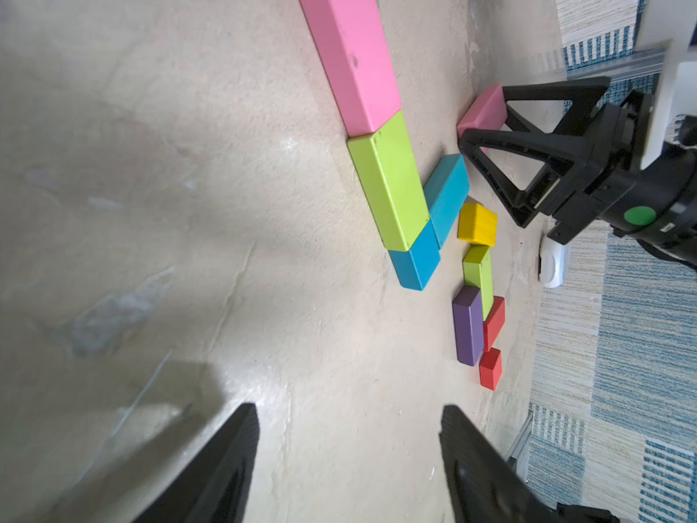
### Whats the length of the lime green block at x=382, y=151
Physically, the lime green block at x=382, y=151 is about 2.2 in in length.

